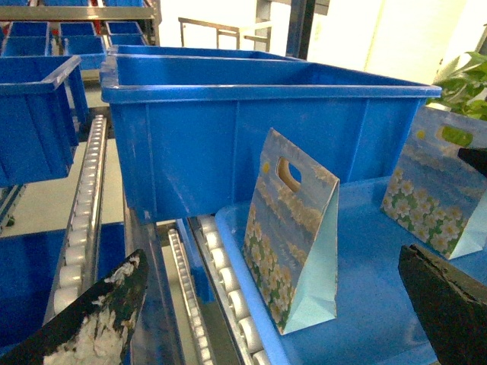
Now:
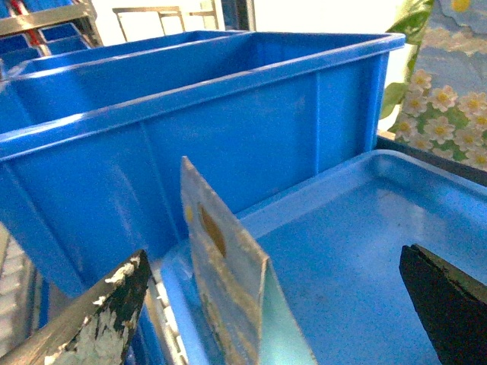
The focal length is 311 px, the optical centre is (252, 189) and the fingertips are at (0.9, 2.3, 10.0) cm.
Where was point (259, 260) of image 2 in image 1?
[332, 181]
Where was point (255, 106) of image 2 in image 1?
[315, 112]
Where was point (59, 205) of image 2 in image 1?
[164, 145]
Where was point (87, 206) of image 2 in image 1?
[181, 152]
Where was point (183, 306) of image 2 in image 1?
[234, 246]
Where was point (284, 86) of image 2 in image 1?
[341, 103]
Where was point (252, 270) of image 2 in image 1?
[323, 190]
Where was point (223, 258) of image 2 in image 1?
[293, 192]
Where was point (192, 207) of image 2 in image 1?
[270, 162]
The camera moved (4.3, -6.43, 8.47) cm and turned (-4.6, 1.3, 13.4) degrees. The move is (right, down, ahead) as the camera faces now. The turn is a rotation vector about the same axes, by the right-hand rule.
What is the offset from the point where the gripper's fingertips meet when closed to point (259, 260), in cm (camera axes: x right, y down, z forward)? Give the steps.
In image 1: (332, 181)
Lens distortion: small
With the camera's turn undone = (332, 181) rotated by (4.6, -1.3, -13.4) degrees = (318, 139)
Disparity in y = 139 - 260 = -121 px
Pixels from centre = 139 - 189 = -50 px
Depth = (focal length * move down - pixels from centre * move ahead) / disparity = (311 * (-6.43) - (-50) * 8.47) / (-121) = (-1999.73 - (-423.5)) / (-121) = -1576.23 / (-121) = 13.0 cm
Right of the camera = (x - centre x) * depth / focal length = (259 - 252) * 13.0 / 311 = 0.3 cm
Down from the camera = (y - centre y) * depth / focal length = (260 - 189) * 13.0 / 311 = 3.0 cm
From the fingertips = (right, down, depth) - fingertips = (0.3, 3.0, 13.0) - (0.9, 2.3, 10.0) = (-0.6, 0.7, 3.0) cm
Would closing now pinch that exact spot? no
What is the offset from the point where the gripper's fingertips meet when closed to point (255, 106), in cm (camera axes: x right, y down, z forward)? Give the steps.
In image 1: (315, 112)
Lens distortion: small
With the camera's turn undone = (315, 112) rotated by (4.6, -1.3, -13.4) degrees = (286, 73)
Disparity in y = 73 - 106 = -33 px
Pixels from centre = 73 - 189 = -116 px
Depth = (focal length * move down - pixels from centre * move ahead) / disparity = (311 * (-6.43) - (-116) * 8.47) / (-33) = (-1999.73 - (-982.52)) / (-33) = -1017.21 / (-33) = 30.8 cm
Right of the camera = (x - centre x) * depth / focal length = (255 - 252) * 30.8 / 311 = 0.3 cm
Down from the camera = (y - centre y) * depth / focal length = (106 - 189) * 30.8 / 311 = -8.2 cm
From the fingertips = (right, down, depth) - fingertips = (0.3, -8.2, 30.8) - (0.9, 2.3, 10.0) = (-0.6, -10.5, 20.8) cm
Would closing now pinch that exact spot? no
